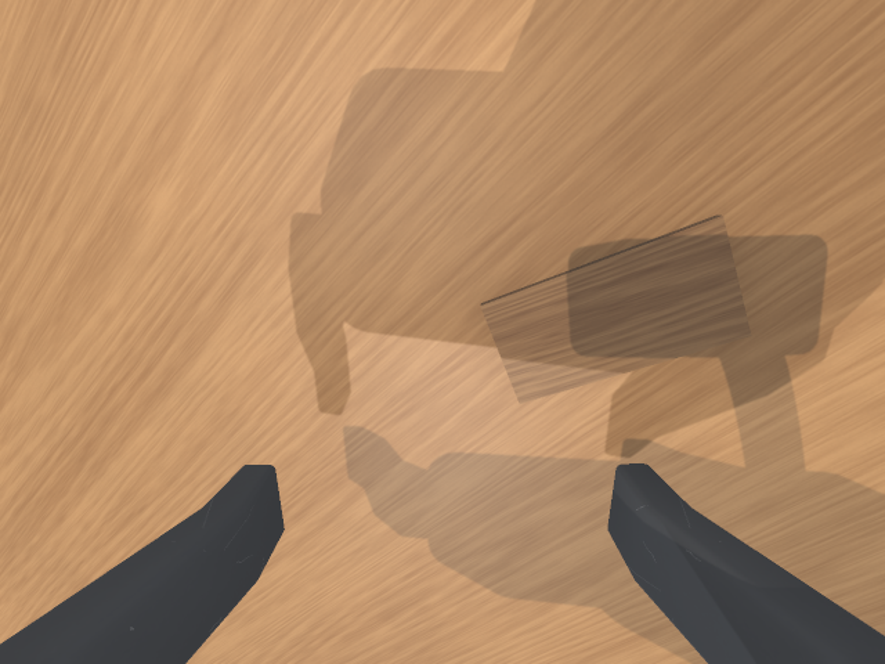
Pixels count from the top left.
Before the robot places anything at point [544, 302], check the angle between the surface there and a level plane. 0 deg
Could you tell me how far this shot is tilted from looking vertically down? 20 deg
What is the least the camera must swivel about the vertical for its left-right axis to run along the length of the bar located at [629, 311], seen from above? 23 deg
